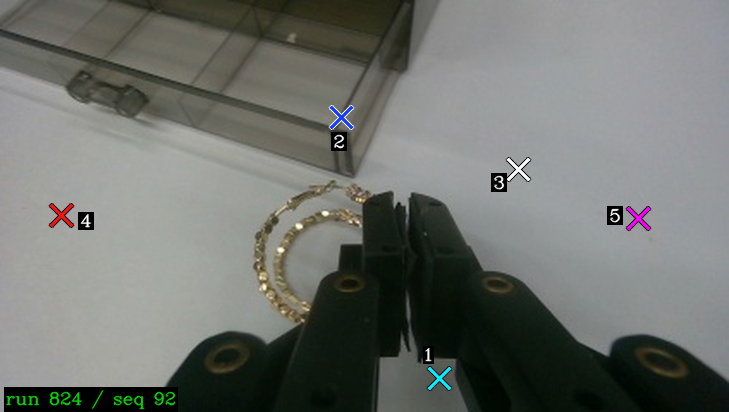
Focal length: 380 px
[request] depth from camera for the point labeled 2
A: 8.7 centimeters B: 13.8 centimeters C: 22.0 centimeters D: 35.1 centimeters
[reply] B
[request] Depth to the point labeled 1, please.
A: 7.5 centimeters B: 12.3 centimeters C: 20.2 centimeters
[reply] B
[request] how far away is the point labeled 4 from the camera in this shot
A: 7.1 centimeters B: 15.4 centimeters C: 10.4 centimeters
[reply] B
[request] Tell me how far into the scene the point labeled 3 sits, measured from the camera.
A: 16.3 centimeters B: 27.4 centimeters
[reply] A
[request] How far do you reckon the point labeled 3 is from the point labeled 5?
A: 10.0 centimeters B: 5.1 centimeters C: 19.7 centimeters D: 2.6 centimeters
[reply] B
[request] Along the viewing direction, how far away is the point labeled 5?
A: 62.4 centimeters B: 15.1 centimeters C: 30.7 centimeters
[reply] B
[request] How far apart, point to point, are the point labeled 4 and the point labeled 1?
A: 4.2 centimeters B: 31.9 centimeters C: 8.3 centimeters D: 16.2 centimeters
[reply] D
